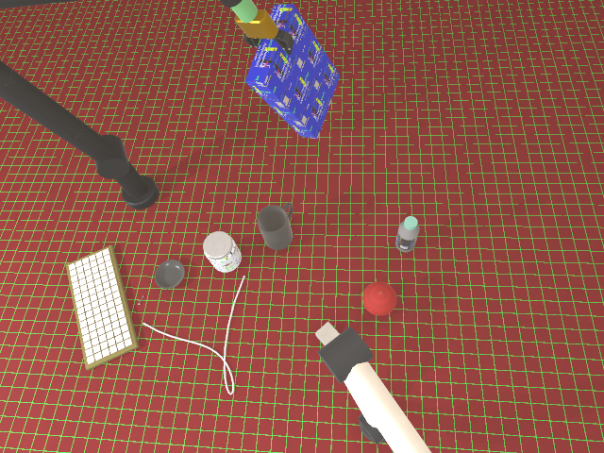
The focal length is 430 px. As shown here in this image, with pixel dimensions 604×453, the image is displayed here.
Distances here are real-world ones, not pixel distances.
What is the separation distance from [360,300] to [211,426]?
44.3cm

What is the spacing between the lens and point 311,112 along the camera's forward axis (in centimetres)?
116.2

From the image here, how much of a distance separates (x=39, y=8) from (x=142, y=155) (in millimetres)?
936

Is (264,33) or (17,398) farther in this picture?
(17,398)

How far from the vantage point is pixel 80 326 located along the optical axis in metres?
1.08

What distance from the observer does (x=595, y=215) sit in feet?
3.56

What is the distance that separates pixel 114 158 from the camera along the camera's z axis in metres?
1.04

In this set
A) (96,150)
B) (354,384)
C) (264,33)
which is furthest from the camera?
(96,150)

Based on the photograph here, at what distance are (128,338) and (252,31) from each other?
0.77 m

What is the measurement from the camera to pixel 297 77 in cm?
106.8

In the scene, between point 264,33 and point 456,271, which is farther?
point 456,271

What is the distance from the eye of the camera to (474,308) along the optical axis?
3.327ft

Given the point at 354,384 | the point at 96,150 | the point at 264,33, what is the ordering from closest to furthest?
the point at 354,384 → the point at 264,33 → the point at 96,150

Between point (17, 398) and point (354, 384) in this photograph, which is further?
point (17, 398)

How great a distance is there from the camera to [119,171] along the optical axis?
42.55 inches

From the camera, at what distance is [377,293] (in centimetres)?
97.8

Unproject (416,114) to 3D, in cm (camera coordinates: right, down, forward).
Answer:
(34.2, -33.3, 128.4)

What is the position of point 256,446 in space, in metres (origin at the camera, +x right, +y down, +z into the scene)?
(-0.099, 0.475, 0.930)

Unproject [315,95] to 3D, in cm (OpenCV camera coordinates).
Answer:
(3.7, -35.1, 115.7)

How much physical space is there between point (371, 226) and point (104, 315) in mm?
718

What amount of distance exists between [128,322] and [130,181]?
1.200 feet

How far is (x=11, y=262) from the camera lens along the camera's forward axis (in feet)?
3.93

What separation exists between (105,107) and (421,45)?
3.479ft
